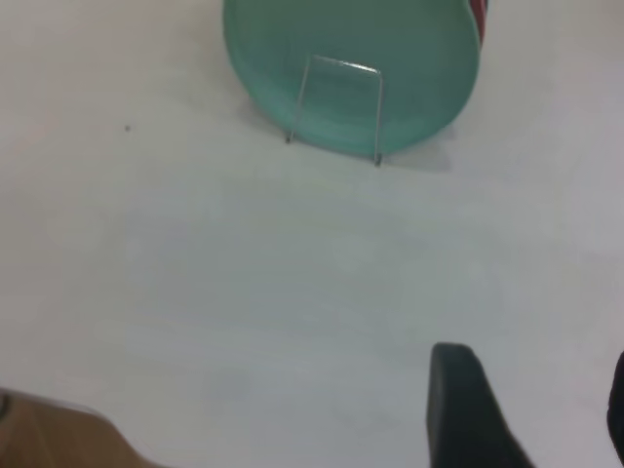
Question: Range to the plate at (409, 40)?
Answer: 0.488 m

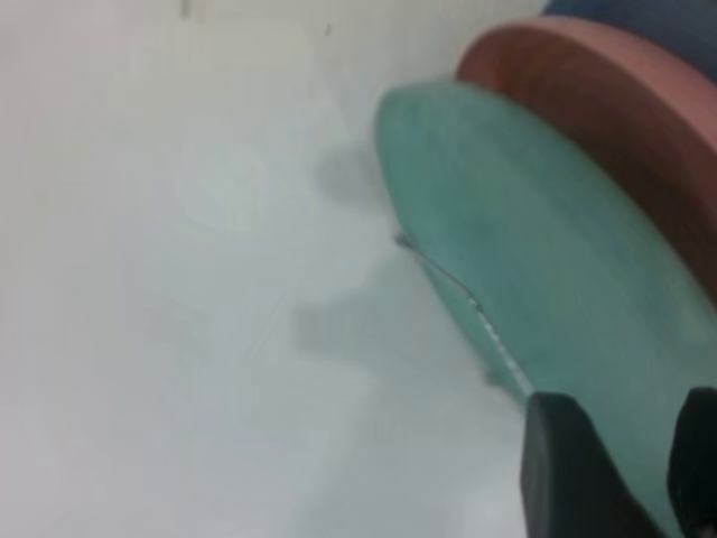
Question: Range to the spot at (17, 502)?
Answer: 0.347 m

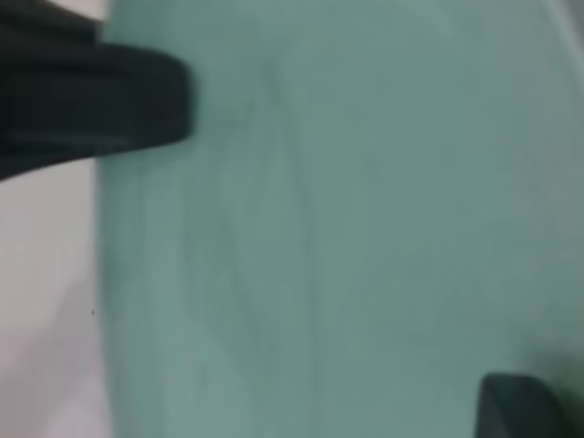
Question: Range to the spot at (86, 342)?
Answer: 0.493 m

